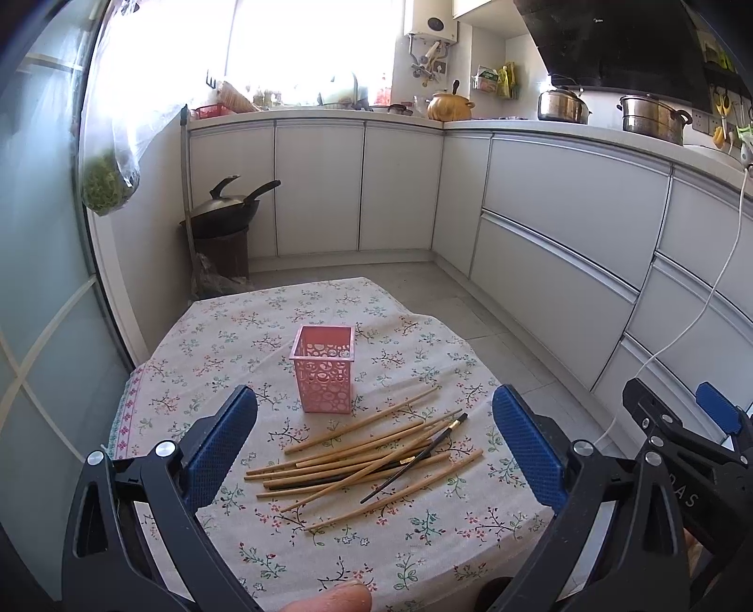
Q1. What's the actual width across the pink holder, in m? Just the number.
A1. 0.070

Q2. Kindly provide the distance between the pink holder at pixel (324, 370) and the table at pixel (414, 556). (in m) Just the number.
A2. 0.241

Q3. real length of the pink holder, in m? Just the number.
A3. 0.121

